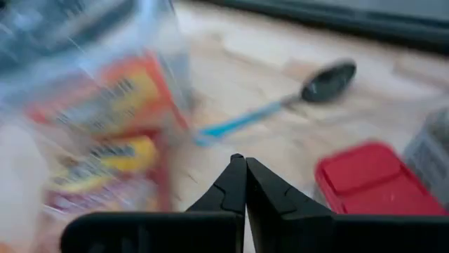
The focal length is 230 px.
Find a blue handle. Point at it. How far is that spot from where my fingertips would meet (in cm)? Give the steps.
Where the fingertips would meet: at (246, 166), depth ≈ 10.9 cm
Blue handle: at (280, 102), depth ≈ 28.4 cm
Forward = object depth − fingertip depth = 28.4 − 10.9 = 17.5 cm
Right of the fingertips ≈ 5.9 cm
Down from the fingertips ≈ -5.0 cm
Straight-line distance = √(forward² + right² + down²) = √(17.5² + 5.9² + (-5.0)²) = 19.1 cm
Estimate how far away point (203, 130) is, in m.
0.289
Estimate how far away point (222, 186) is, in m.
0.074
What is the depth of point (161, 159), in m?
0.248
